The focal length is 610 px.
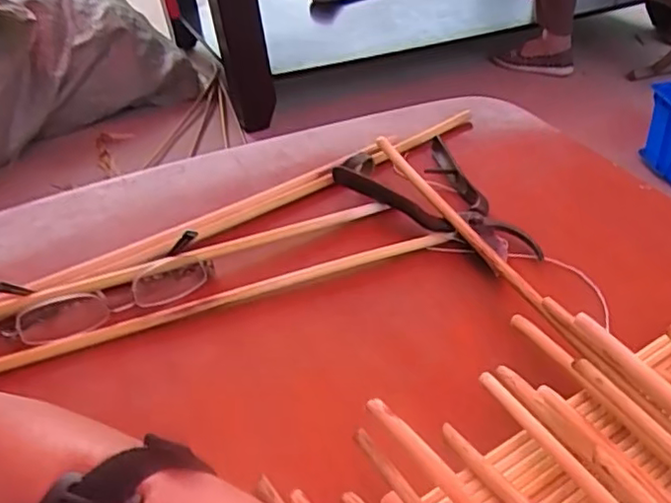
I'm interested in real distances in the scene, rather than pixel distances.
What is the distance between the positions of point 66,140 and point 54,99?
0.092 meters

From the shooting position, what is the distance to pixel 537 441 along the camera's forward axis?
0.326m

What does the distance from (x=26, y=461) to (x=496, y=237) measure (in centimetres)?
35.6

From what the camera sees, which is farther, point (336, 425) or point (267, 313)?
point (267, 313)

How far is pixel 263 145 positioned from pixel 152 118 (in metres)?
0.923

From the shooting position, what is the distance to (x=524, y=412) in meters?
0.333

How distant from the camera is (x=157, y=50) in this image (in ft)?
4.871

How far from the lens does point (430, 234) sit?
1.624 ft

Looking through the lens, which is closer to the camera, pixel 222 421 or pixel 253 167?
pixel 222 421

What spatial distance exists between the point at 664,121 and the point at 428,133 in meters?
0.807

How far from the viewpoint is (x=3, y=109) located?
1.305 metres

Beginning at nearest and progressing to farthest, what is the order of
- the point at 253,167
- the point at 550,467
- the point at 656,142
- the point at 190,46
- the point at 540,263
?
the point at 550,467 → the point at 540,263 → the point at 253,167 → the point at 656,142 → the point at 190,46

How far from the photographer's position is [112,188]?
57.0cm

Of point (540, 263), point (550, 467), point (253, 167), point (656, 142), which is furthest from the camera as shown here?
point (656, 142)

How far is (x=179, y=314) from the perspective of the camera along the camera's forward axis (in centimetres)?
44.5

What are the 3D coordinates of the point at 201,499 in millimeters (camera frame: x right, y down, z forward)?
(-50, 95, 242)

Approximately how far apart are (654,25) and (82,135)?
5.840 ft

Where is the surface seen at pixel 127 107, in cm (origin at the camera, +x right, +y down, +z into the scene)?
(-44.8, -31.7, 150.1)

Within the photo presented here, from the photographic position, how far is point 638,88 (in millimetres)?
1711

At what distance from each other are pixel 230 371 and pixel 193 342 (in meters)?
0.037

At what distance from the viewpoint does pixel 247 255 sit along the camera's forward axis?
19.21 inches

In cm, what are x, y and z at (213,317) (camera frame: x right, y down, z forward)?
(-8.1, 4.6, 44.6)

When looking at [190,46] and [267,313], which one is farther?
[190,46]
